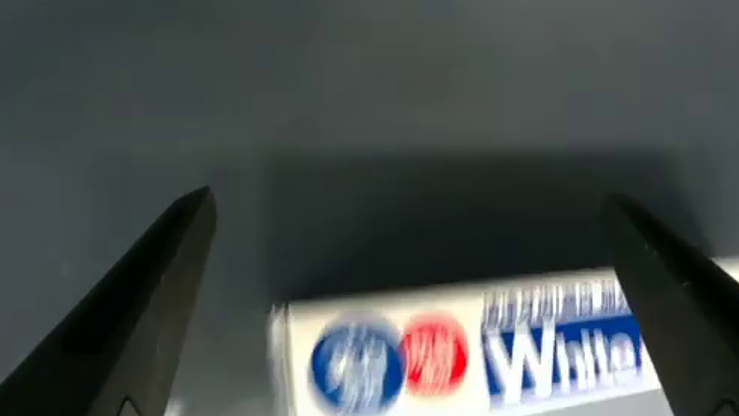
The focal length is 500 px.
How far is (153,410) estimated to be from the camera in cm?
8.9

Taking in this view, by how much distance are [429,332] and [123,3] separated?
16.9 centimetres

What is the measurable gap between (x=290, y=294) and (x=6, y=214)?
0.10 m

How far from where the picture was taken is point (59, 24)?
0.603ft

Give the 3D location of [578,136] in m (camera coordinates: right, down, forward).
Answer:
(0.098, -0.033, 0.231)

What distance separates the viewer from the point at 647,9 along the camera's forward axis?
0.870 feet

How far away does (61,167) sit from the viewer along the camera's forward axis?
172mm

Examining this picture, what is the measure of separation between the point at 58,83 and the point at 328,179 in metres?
0.10

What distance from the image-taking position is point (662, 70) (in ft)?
0.84

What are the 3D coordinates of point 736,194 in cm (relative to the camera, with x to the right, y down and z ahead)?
(18.9, -0.7, 25.0)

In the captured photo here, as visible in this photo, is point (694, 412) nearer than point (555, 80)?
Yes

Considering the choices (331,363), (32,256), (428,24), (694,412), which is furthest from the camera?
(428,24)

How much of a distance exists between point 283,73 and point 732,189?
0.758 feet

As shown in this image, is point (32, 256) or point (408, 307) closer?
point (408, 307)

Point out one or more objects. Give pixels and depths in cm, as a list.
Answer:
- box [496,359]: 14.2 cm

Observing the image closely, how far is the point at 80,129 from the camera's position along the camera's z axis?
177 millimetres

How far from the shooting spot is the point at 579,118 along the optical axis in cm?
23.4

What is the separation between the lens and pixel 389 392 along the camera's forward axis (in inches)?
5.19
